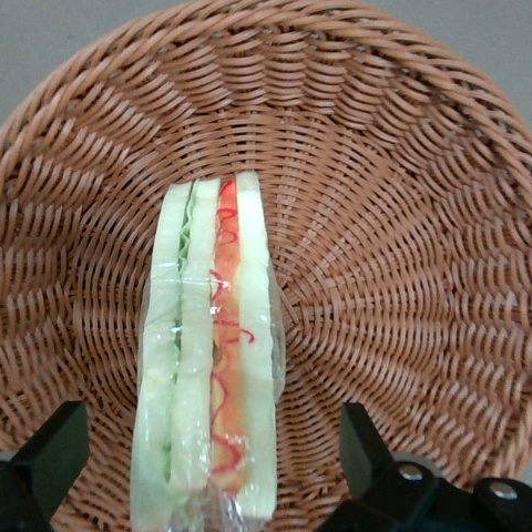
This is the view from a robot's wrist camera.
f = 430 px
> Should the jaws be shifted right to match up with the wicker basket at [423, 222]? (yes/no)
yes
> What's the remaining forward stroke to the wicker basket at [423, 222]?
Approx. 3.3 inches.
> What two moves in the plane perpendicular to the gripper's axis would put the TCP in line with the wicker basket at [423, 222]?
Right by 4.3 inches, up by 2.6 inches.
